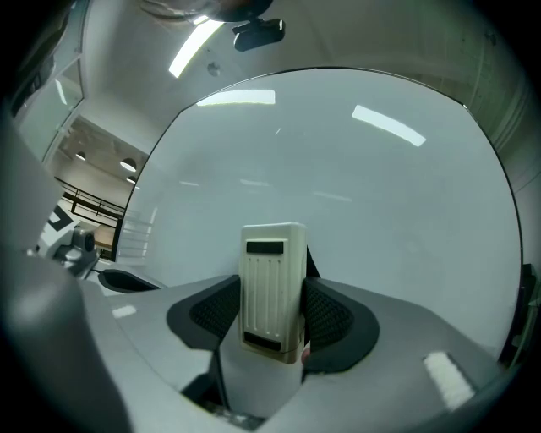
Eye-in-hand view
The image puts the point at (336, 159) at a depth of 15.0 cm.
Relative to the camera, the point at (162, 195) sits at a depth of 25.0 cm.
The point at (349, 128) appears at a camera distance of 15.8 cm.
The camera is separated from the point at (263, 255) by 9.0 cm.
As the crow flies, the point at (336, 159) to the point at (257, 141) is 13.1 cm.
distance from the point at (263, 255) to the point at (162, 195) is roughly 31.1 cm
